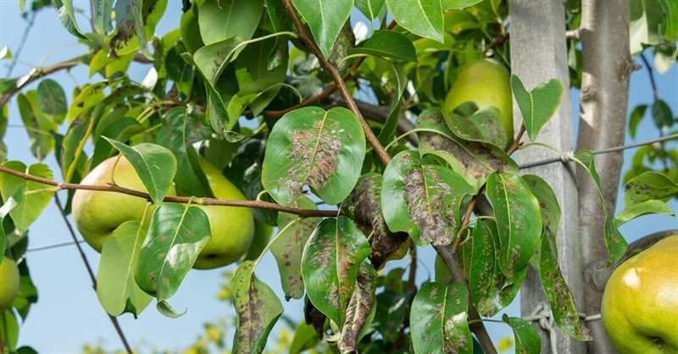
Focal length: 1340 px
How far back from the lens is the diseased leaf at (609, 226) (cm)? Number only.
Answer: 94.7
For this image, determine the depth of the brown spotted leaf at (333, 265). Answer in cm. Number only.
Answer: 86.7
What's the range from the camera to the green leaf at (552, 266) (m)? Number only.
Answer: 0.916
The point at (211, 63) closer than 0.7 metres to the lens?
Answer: no
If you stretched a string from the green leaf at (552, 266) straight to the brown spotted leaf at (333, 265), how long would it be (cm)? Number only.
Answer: 15.8
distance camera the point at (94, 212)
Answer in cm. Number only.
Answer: 109.8
